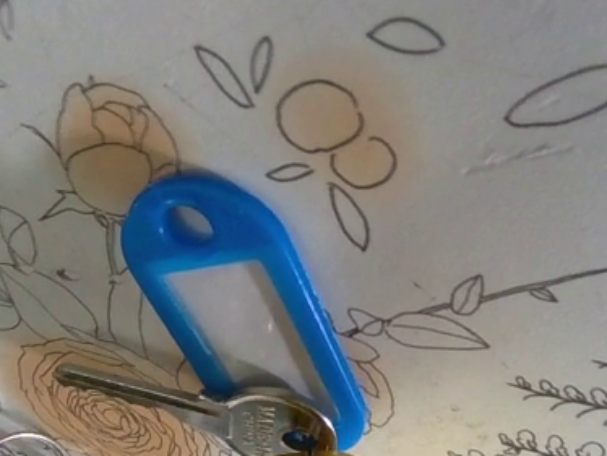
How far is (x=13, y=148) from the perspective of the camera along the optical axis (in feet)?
0.257

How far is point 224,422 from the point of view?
96 mm

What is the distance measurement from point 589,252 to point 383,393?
35mm

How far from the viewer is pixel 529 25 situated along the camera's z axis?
52 mm

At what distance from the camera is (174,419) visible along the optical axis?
4.16 inches

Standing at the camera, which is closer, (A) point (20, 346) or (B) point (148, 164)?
(B) point (148, 164)

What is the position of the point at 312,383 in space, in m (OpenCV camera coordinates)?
(0.001, 0.021, 0.086)

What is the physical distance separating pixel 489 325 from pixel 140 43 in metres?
0.048

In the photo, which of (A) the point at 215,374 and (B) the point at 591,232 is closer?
(B) the point at 591,232

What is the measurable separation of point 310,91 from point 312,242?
19 mm

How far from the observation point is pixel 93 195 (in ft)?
0.260

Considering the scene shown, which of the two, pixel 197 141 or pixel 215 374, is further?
pixel 215 374

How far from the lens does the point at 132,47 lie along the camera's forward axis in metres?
0.064

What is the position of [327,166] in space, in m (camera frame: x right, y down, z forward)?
(0.002, -0.006, 0.066)

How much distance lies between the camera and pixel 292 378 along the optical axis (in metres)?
0.087

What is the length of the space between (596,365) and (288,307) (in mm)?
36

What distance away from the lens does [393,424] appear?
8.8 centimetres
